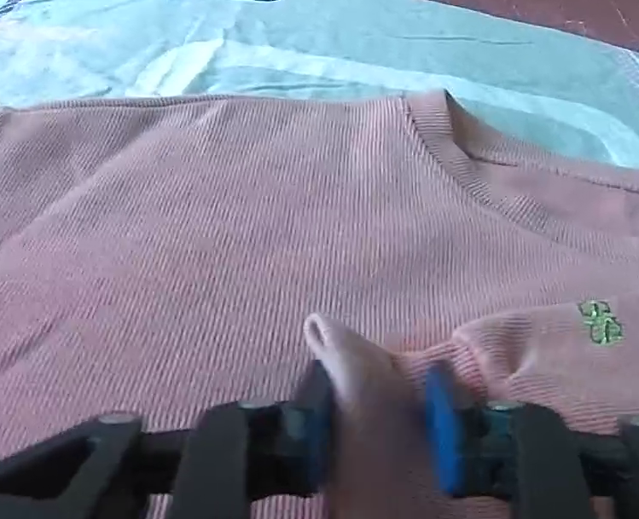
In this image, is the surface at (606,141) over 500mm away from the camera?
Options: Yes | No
No
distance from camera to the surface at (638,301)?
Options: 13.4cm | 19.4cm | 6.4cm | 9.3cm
19.4cm
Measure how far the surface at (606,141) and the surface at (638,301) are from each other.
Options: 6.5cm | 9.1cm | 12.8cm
12.8cm
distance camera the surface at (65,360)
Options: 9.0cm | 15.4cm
15.4cm
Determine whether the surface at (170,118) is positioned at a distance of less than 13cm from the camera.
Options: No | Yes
No
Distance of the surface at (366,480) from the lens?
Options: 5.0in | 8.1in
5.0in
